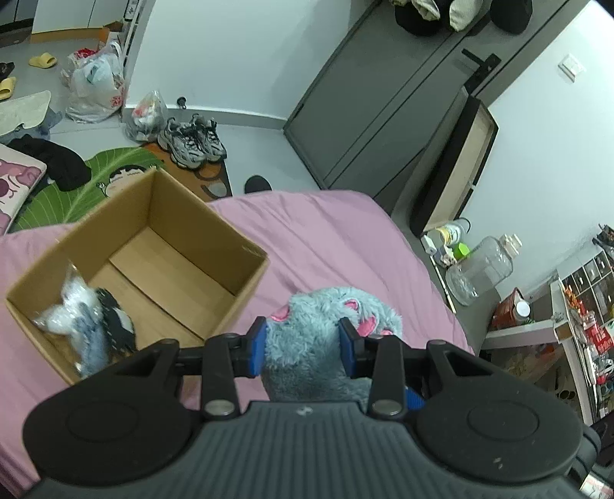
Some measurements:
**Question:** The pink bedsheet at column 326, row 238 from the fluffy grey-blue plush toy at column 326, row 338, distance?
**Answer:** ~338 millimetres

**Question:** What distance separates the pink bedsheet at column 326, row 238 from the camera?
**Answer:** ~468 millimetres

**Question:** What is the depth value of the open cardboard box at column 234, row 284?
**Answer:** ~315 millimetres

**Question:** How much larger is the depth of pixel column 319, row 124 than that of pixel column 192, row 211?
**Answer:** ~1100 millimetres

**Question:** farther from camera: the fluffy grey-blue plush toy at column 326, row 338 than pixel column 482, row 190?
**Answer:** no

**Question:** how far away is pixel column 169, row 142 from the camera in this shot
**Answer:** ~964 millimetres

**Question:** Work out how far pixel column 109, row 296 is from the camera's viewpoint.
**Answer:** ~220 millimetres

**Question:** Let me know the depth of pixel column 304, row 45.
**Answer:** ~1082 millimetres

